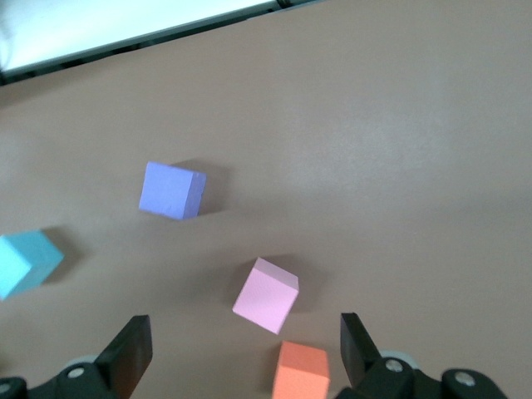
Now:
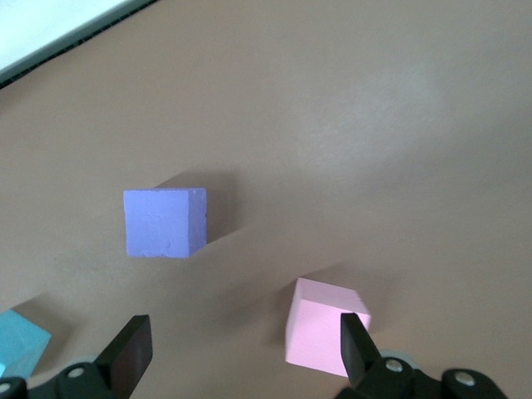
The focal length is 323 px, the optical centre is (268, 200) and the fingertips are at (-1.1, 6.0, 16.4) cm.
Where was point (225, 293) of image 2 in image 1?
[202, 255]
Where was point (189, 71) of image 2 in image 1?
[215, 86]
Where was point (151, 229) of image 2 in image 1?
[160, 193]
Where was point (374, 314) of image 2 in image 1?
[308, 298]
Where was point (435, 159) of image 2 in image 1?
[379, 194]
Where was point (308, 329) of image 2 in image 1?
[255, 291]
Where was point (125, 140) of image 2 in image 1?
[156, 125]
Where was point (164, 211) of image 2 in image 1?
[172, 183]
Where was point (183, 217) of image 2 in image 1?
[185, 191]
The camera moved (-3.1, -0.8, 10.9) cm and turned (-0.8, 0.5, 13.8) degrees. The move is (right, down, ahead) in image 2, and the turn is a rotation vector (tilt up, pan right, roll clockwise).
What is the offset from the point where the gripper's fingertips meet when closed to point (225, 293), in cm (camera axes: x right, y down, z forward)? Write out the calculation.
Same point in image 1: (202, 255)
Lens distortion: small
Corrected for the turn = (202, 255) rotated by (0.8, -0.5, -13.8) degrees = (214, 265)
Disparity in y = 265 - 293 = -28 px
Pixels from centre = 265 - 200 = 65 px
Depth = (focal length * move down - pixels from centre * move ahead) / disparity = (323 * (-0.8) - 65 * 10.9) / (-28) = (-258.4 - 708.5) / (-28) = -966.9 / (-28) = 34.5 cm
Right of the camera = (x - centre x) * depth / focal length = (225 - 268) * 34.5 / 323 = -4.6 cm
Down from the camera = (y - centre y) * depth / focal length = (293 - 200) * 34.5 / 323 = 9.9 cm
Offset = (right, down, depth) - fingertips = (-4.6, 9.9, 34.5) - (-1.1, 6.0, 16.4) = (-3.5, 3.9, 18.1) cm
Would closing now pinch that exact spot? no
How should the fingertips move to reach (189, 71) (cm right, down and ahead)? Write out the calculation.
Same point in image 1: (215, 86)
Lens distortion: small
Corrected for the turn = (215, 86) rotated by (0.8, -0.5, -13.8) degrees = (185, 97)
Disparity in y = 97 - 71 = 26 px
Pixels from centre = 97 - 200 = -103 px
Depth = (focal length * move down - pixels from centre * move ahead) / disparity = (323 * (-0.8) - (-103) * 10.9) / 26 = (-258.4 - (-1122.7)) / 26 = 864.3 / 26 = 33.2 cm
Right of the camera ≈ -8.1 cm
Down from the camera ≈ -13.5 cm
Offset = (right, down, depth) - fingertips = (-8.1, -13.5, 33.2) - (-1.1, 6.0, 16.4) = (-7.0, -19.5, 16.8) cm
Would closing now pinch that exact spot? no
